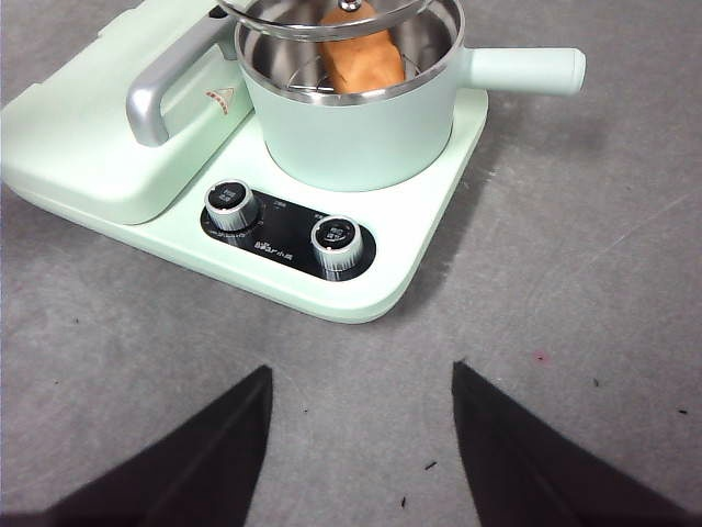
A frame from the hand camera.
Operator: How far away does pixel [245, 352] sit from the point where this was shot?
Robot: The camera is 35.9 cm from pixel [245, 352].
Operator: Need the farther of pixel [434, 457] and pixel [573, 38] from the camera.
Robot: Pixel [573, 38] is farther.
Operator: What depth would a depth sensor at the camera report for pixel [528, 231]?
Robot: Somewhere near 40.3 cm.
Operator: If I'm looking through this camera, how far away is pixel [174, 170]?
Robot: About 36.4 cm.
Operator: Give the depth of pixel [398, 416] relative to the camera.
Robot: It's about 32.6 cm away.
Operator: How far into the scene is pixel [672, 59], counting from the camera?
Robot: Around 51.0 cm.
